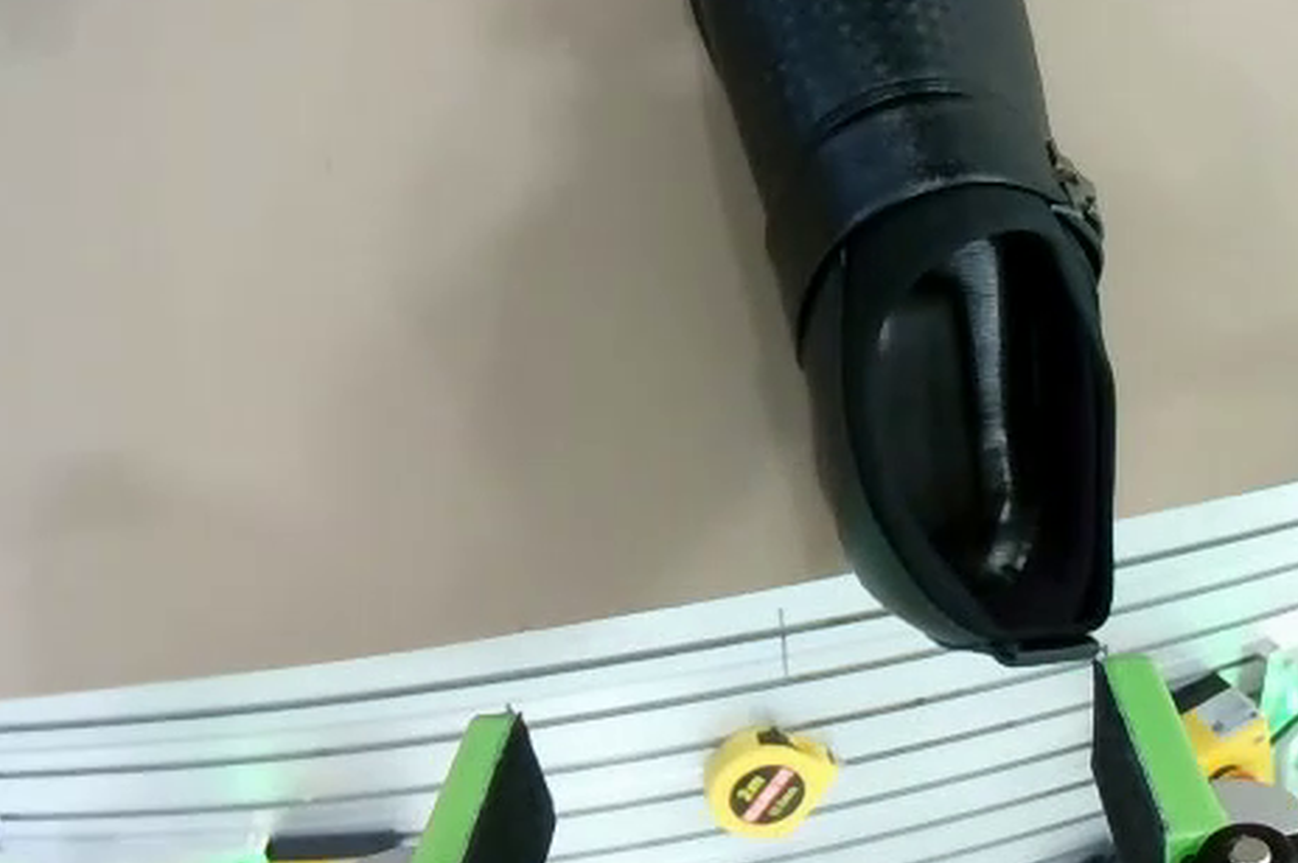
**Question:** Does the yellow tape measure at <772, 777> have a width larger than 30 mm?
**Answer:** yes

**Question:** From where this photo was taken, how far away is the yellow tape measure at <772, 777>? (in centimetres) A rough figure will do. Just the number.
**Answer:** 50

